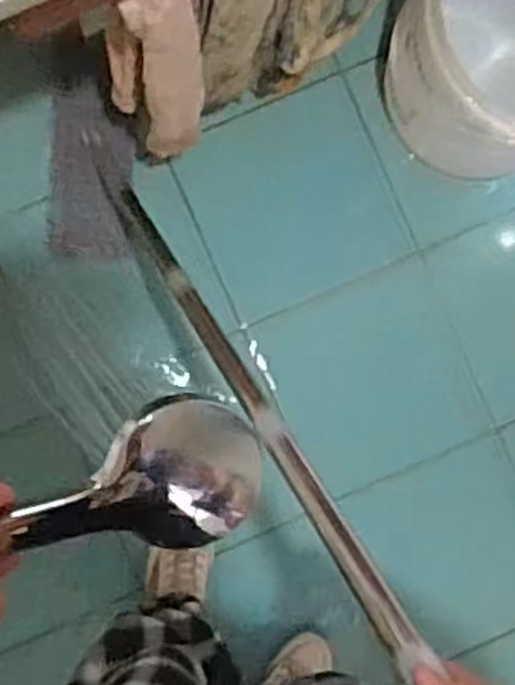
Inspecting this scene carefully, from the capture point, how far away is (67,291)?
4.236ft

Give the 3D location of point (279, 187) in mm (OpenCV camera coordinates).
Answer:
(32, -231, 1319)

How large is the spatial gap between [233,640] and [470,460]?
0.449m

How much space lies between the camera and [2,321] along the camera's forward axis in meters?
1.273

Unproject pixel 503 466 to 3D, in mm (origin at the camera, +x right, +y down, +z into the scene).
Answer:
(371, 189, 1335)

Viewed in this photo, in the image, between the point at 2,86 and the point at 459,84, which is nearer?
the point at 459,84

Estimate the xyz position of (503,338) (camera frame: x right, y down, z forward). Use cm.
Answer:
(37.8, -0.5, 136.7)

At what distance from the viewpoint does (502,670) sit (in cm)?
135.5

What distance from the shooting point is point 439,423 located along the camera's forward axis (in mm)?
1351

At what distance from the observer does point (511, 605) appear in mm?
1310

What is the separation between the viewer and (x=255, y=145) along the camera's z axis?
1.302m

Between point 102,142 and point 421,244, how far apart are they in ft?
1.636

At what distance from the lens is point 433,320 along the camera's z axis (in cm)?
135.2

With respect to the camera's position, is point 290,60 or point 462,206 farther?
point 462,206

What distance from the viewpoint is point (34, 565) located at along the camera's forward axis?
1280 millimetres

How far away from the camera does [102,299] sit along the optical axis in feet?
4.268

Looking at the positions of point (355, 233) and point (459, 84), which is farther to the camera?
point (355, 233)

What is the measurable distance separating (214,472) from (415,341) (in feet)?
2.520

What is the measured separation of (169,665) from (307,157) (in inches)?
31.34

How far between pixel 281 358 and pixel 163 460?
29.61 inches

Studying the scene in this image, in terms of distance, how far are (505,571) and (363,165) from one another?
646 millimetres
